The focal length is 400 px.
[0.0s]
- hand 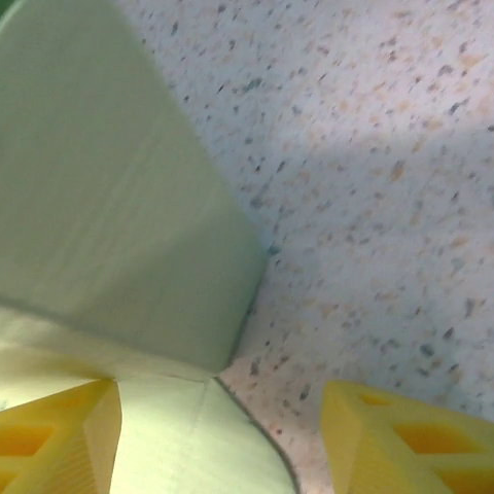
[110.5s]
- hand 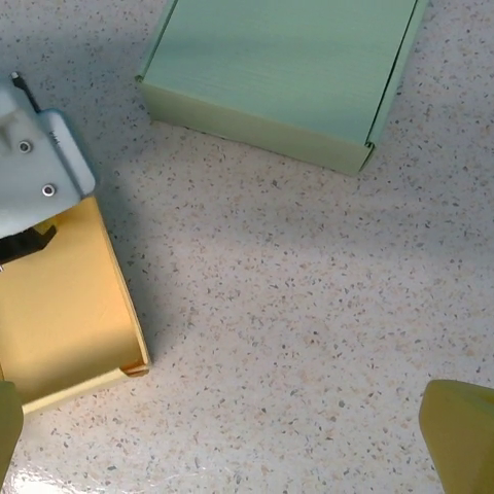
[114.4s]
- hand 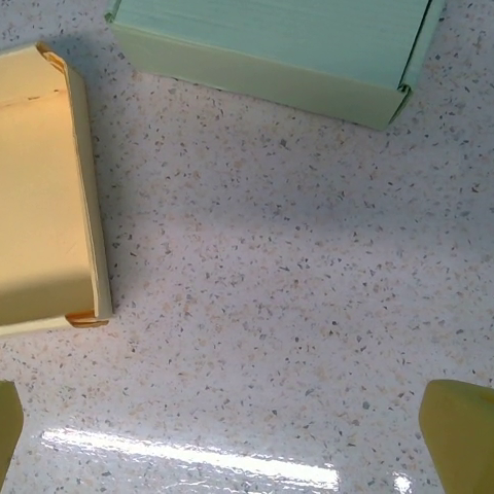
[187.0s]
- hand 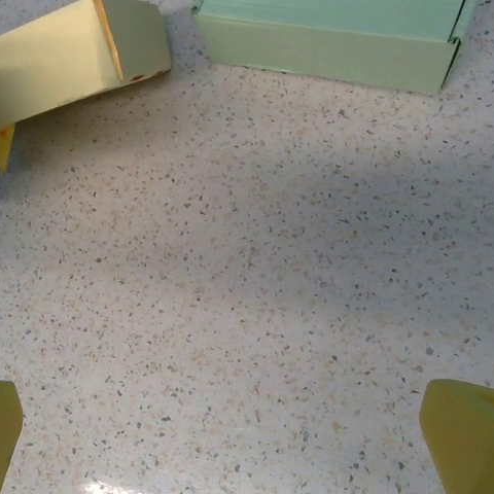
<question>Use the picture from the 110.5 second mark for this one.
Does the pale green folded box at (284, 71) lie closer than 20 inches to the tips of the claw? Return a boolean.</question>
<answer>true</answer>
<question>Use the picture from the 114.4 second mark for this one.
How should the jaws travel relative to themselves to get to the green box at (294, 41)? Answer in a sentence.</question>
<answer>My fingers reach the green box at (294, 41) once I move 1.4 inches right, 3.0 inches up and 5.3 inches forward.</answer>
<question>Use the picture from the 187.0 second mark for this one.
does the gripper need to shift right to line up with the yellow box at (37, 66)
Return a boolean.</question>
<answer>false</answer>
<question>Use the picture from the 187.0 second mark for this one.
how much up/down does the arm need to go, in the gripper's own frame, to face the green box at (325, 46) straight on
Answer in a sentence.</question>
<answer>To bring the jaws onto the green box at (325, 46) vertically in the wrist view, the gripper should travel 3.0 inches up.</answer>
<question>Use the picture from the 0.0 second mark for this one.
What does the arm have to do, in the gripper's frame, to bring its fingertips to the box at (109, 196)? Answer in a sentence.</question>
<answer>The three-part move needed to put the fingertips on the box at (109, 196) is 0.7 inches left, 2.1 inches up and 0.3 inches back.</answer>
